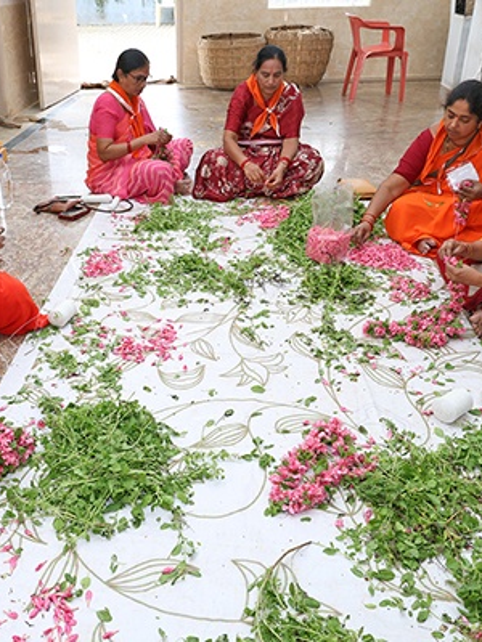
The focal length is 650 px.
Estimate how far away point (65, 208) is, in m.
4.46
